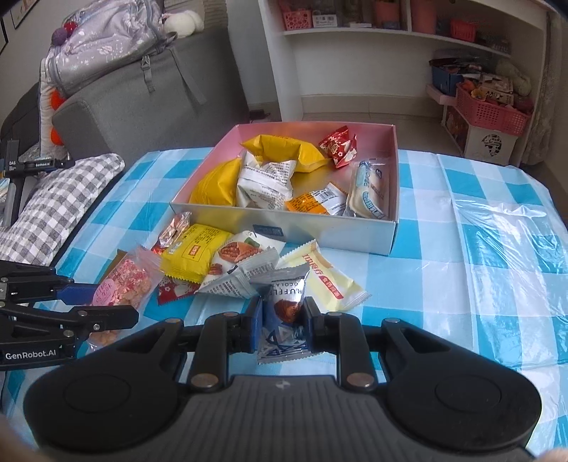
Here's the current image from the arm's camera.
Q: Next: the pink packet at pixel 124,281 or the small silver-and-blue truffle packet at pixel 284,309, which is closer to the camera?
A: small silver-and-blue truffle packet
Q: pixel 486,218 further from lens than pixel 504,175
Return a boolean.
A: false
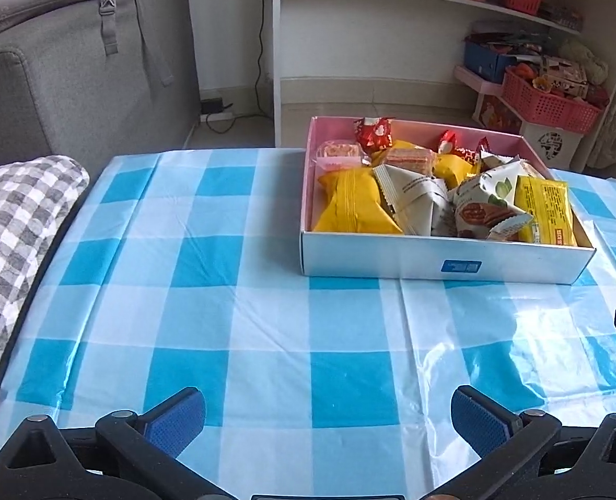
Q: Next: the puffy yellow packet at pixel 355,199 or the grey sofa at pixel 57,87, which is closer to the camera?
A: puffy yellow packet
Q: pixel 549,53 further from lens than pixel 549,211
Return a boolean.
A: true
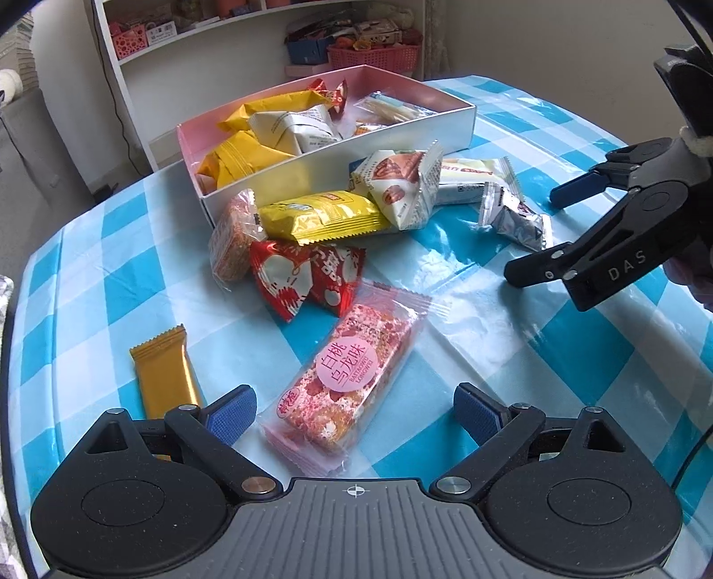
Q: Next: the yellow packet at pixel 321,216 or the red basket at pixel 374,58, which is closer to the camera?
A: yellow packet
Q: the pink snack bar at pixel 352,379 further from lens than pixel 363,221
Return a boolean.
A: false
